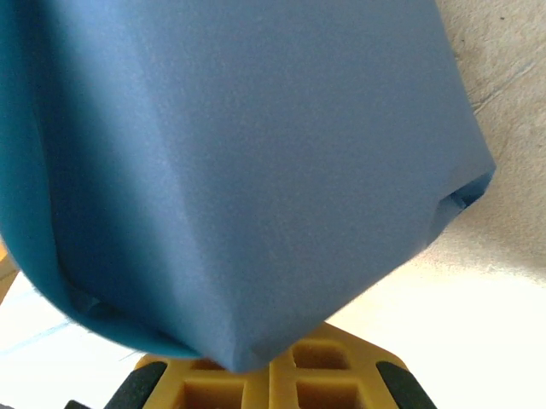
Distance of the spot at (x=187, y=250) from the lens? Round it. Estimated at 5 centimeters.
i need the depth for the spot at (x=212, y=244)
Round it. The depth is 5 centimeters.
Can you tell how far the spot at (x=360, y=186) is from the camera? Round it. It's 6 centimeters away.
